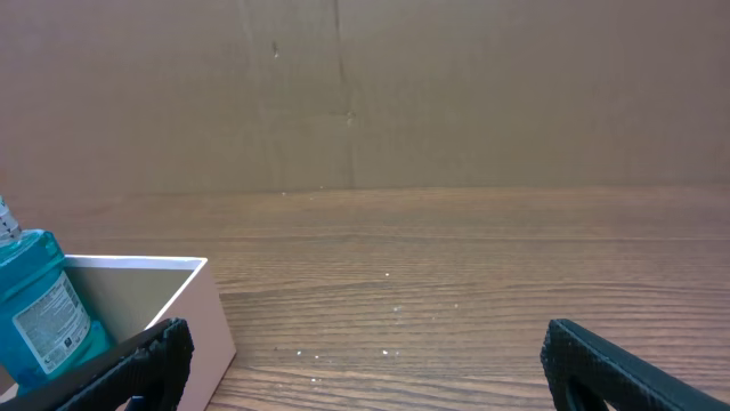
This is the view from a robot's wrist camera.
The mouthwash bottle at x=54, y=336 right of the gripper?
no

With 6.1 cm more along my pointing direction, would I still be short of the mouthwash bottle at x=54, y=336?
yes

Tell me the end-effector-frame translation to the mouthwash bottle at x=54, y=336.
left 23.5 cm, down 13.6 cm, forward 13.8 cm

